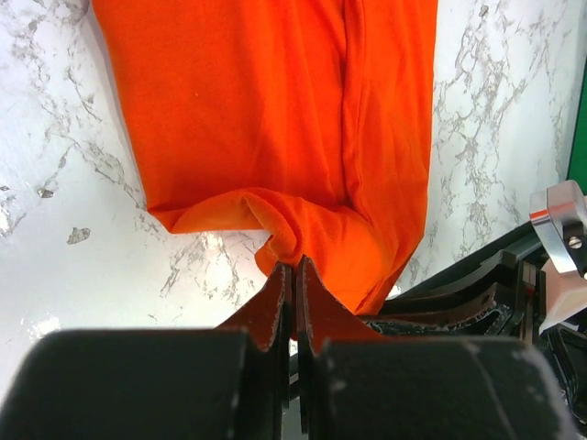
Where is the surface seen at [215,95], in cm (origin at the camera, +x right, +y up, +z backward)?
(-4.4, 6.6, -18.9)

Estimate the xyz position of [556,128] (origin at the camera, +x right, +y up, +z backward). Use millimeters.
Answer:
(298, 108, -412)

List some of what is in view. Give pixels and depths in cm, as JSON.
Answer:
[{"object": "cloth", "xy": [275, 119], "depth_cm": 20.4}]

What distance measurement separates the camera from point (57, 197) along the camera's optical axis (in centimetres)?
16.8

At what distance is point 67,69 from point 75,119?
0.022 m

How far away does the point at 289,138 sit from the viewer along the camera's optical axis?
21.5 cm

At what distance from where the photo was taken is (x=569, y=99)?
0.411 m

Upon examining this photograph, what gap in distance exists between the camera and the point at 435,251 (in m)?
0.344

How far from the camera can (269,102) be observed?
0.651ft

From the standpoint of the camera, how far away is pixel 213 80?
7.34 inches

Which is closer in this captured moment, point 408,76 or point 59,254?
point 59,254

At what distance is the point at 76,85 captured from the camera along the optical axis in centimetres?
16.1

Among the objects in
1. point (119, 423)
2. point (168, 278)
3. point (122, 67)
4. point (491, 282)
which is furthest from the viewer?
point (491, 282)

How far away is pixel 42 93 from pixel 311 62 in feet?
0.457

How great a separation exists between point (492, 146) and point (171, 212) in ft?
1.023

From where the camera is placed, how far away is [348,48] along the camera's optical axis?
8.67 inches

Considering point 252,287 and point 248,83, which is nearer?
point 248,83

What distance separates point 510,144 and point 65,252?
0.396 meters
